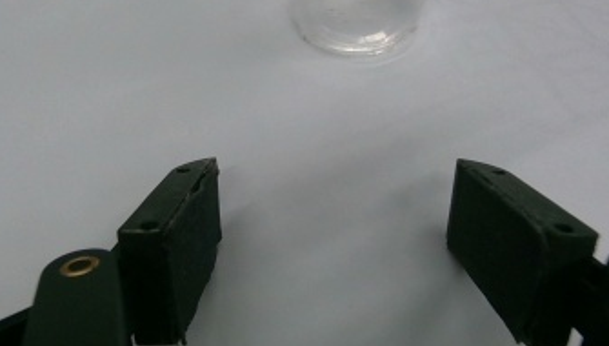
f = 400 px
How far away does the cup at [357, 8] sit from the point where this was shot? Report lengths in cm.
15.5 centimeters from the camera.
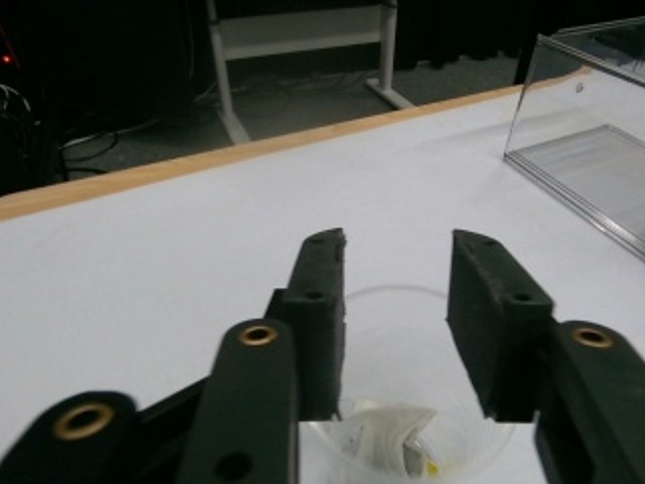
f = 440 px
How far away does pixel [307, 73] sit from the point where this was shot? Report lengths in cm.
214.2 centimeters from the camera.
